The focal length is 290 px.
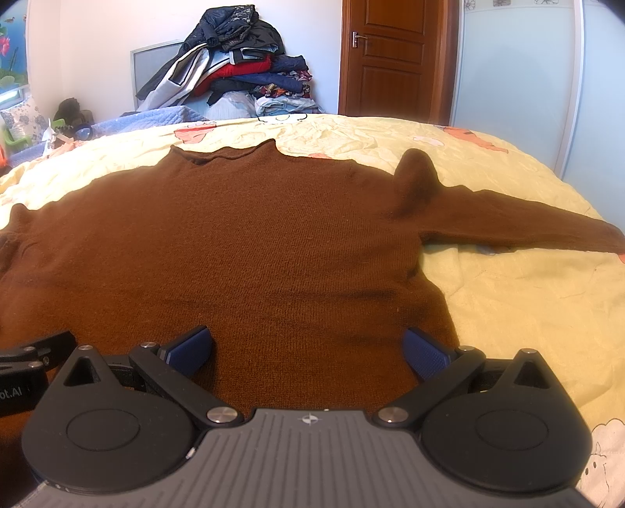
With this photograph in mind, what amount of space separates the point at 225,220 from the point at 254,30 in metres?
1.977

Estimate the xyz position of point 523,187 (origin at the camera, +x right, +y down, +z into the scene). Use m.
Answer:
(0.300, -0.104, 0.318)

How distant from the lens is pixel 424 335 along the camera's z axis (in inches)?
4.48

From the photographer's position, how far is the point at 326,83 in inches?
80.96

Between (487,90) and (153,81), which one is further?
(153,81)

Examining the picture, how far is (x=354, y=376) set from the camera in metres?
0.125

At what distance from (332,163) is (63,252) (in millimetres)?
303

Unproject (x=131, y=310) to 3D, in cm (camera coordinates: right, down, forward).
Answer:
(-10.8, 2.9, 15.1)

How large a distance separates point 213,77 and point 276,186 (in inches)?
69.60

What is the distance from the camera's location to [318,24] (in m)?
1.728

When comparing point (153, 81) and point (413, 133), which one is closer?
point (413, 133)

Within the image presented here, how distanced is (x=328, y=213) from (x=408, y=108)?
2527 millimetres

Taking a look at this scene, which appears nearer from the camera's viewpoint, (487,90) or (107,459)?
(107,459)

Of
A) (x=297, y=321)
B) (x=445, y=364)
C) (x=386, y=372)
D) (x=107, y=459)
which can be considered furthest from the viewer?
(x=297, y=321)

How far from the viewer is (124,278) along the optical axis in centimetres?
17.2

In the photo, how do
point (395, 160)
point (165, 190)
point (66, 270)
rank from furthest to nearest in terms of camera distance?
point (395, 160), point (165, 190), point (66, 270)

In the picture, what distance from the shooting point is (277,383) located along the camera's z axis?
0.122m

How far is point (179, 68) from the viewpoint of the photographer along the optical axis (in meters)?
1.347

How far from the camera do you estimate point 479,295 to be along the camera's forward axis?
16.7 cm

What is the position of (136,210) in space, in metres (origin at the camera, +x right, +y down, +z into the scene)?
(-0.171, -0.050, 0.247)

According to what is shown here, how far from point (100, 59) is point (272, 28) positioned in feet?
5.322

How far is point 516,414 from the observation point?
0.155ft

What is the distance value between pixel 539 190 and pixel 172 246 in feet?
1.519
